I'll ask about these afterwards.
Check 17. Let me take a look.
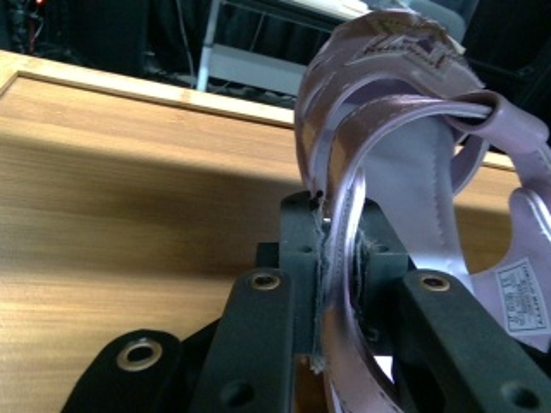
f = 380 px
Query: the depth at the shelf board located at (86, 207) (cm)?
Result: approx. 15.6 centimeters
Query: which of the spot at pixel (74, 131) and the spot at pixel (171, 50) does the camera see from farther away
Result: the spot at pixel (171, 50)
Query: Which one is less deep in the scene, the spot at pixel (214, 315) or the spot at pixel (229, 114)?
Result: the spot at pixel (214, 315)
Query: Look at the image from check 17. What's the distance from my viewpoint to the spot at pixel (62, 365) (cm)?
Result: approx. 10.9 centimeters
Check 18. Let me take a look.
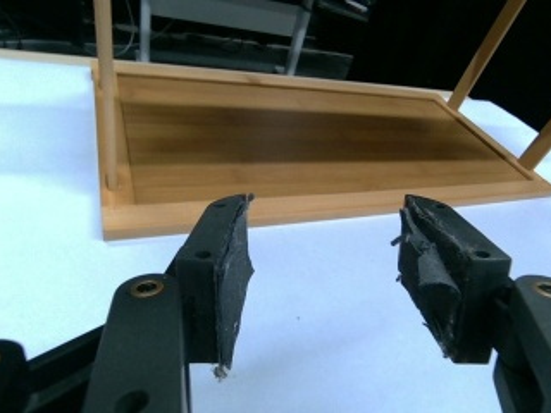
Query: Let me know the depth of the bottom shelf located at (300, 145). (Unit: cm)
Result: approx. 35.2 centimeters
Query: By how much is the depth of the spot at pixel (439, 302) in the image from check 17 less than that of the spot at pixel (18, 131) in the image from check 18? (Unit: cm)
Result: 21.6 centimeters
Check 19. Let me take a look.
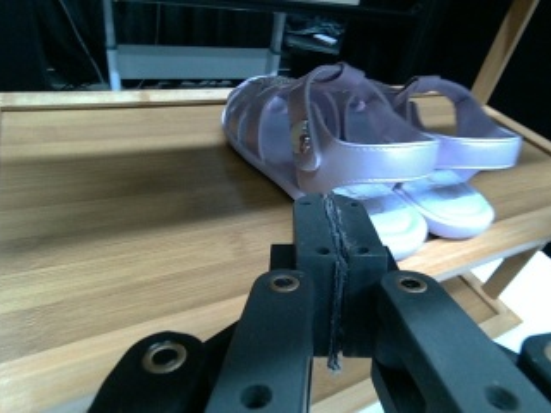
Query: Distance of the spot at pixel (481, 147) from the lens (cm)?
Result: approx. 18.6 centimeters
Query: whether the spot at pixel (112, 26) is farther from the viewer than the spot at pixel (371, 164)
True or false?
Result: true
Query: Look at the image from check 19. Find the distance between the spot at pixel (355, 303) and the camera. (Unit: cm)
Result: approx. 7.8 centimeters
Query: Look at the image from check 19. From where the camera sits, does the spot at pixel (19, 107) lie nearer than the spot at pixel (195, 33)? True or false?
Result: true
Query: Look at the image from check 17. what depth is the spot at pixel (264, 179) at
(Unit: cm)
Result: approx. 20.5 centimeters
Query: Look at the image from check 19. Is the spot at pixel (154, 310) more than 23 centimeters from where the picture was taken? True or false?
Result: false
